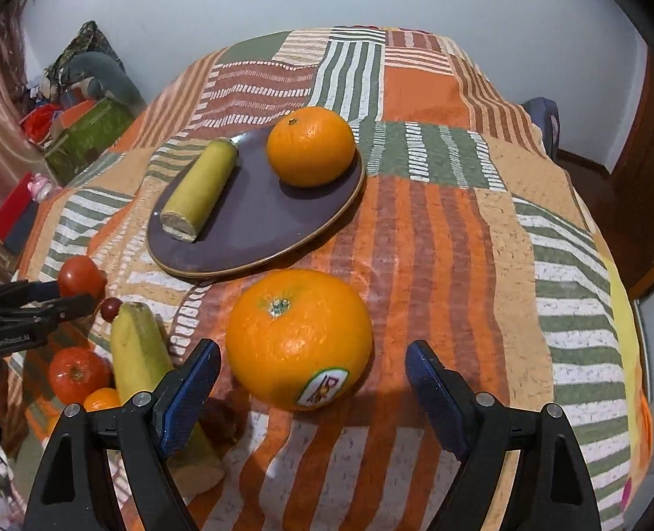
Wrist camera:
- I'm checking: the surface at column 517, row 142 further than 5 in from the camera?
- yes
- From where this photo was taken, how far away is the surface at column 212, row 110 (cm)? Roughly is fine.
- 35 cm
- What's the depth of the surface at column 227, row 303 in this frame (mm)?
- 147 mm
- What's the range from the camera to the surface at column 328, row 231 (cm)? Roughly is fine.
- 17 cm
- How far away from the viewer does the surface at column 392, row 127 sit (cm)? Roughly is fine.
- 25 cm
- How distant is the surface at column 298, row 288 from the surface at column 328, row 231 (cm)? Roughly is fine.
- 8 cm
